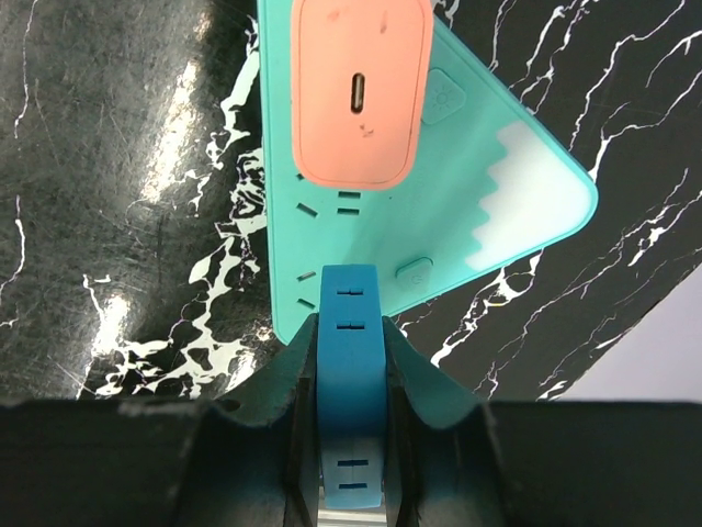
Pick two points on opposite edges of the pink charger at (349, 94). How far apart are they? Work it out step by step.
True span ≈ 2.7 cm
Opposite edges: (292, 94), (423, 94)
Span in the image = 423 - 292 = 131 px
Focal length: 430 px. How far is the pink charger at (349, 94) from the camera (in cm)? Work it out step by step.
Depth = focal length · true span / span in the image = 430 · 2.7 / 131 = 8.9 cm
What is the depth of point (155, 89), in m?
0.146
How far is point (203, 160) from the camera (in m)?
0.164
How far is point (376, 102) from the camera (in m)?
0.088
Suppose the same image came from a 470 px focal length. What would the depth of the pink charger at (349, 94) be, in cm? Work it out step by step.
Depth = focal length · true span / span in the image = 470 · 2.7 / 131 = 9.7 cm
